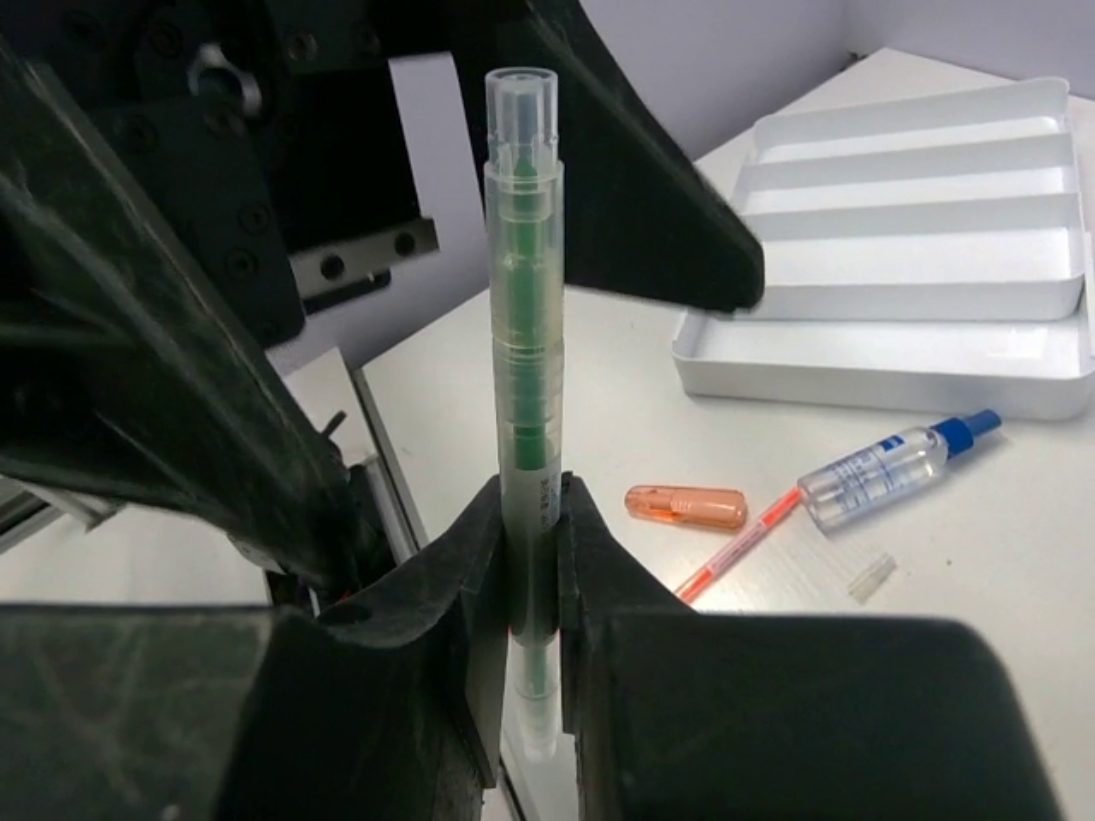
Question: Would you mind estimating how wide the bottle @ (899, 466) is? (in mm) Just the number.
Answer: 37

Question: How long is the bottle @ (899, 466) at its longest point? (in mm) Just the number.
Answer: 129

